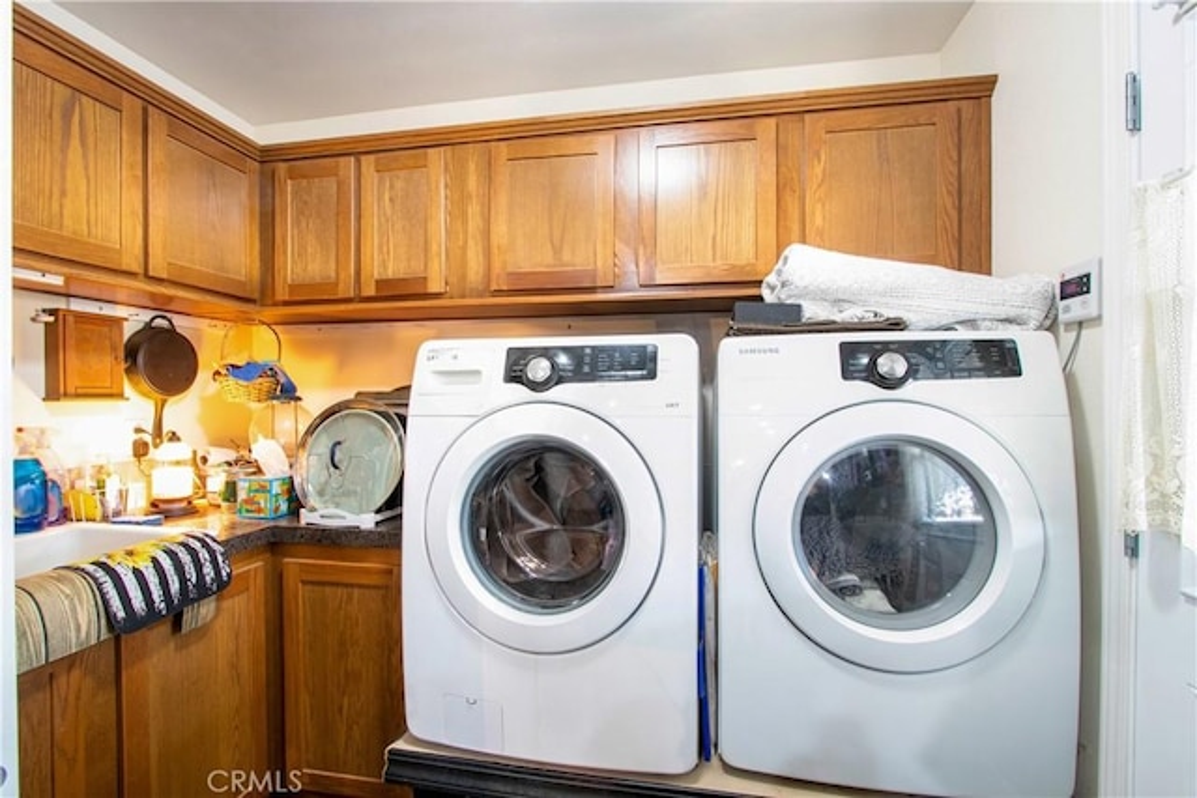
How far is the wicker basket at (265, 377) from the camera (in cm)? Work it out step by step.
Edge pixels: (258, 321), (258, 404)
Physical size ≈ 29.6 cm
Size in the image = 404 - 321 = 83 px
Focal length ≈ 530 px
Depth = focal length * physical size / size in the image = 530 * 29.6 / 83 = 189.0 cm
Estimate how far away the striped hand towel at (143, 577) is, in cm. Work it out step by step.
Edge pixels: (100, 599), (228, 555)
Physical size ≈ 31.2 cm
Size in the image = sqrt((228 - 100)^2 + (599 - 555)^2) = 135 px
Depth = focal length * physical size / size in the image = 530 * 31.2 / 135 = 122.5 cm
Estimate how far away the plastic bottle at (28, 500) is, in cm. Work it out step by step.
Edge pixels: (29, 457), (29, 532)
Physical size ≈ 20.3 cm
Size in the image = 532 - 457 = 75 px
Depth = focal length * physical size / size in the image = 530 * 20.3 / 75 = 143.5 cm
